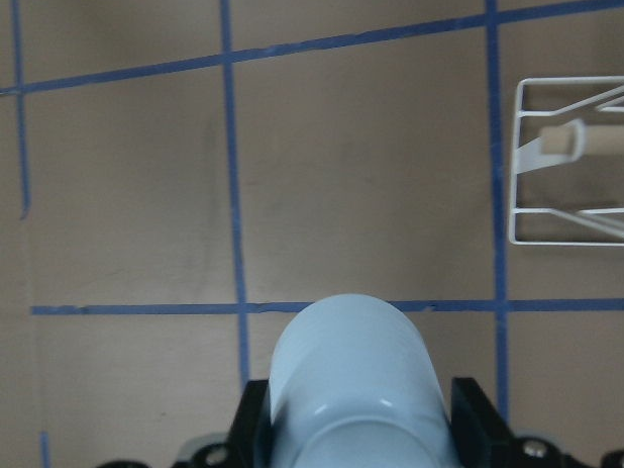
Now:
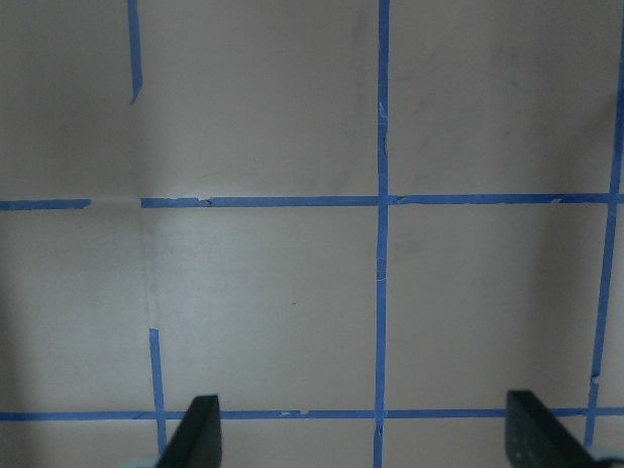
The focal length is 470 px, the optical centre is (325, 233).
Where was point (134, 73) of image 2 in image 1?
[23, 193]
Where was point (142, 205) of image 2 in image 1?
[31, 313]
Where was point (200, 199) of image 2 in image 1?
[78, 307]
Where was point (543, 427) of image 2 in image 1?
on the gripper
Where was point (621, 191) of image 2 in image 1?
[509, 297]
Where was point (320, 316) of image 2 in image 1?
[190, 431]
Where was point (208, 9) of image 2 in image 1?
[78, 132]
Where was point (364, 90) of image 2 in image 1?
[216, 196]
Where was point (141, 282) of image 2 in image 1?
[32, 386]
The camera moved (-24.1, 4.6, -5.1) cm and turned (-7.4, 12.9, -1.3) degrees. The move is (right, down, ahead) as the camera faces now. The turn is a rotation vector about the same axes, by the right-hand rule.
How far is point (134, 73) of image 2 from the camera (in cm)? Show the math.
Match in image 1: (23, 193)
Lens distortion: small
Without the rotation = (23, 193) rotated by (7.4, -12.9, 1.3) degrees = (-164, 106)
Shift in x = -164 - 134 = -298 px
Pixels from centre = -164 - 325 = -489 px
Depth = (focal length · move right - pixels from centre · move ahead) / shift = (470 · (-24.1) - (-489) · (-5.1)) / (-298) = (-11327 - 2493.9) / (-298) = -13820.9 / (-298) = 46.4 cm
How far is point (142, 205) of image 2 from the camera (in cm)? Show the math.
Match in image 1: (31, 313)
Lens distortion: small
Without the rotation = (31, 313) rotated by (7.4, -12.9, 1.3) degrees = (-139, 252)
Shift in x = -139 - 142 = -281 px
Pixels from centre = -139 - 325 = -464 px
Depth = (focal length · move right - pixels from centre · move ahead) / shift = (470 · (-24.1) - (-464) · (-5.1)) / (-281) = (-11327 - 2366.4) / (-281) = -13693.4 / (-281) = 48.7 cm
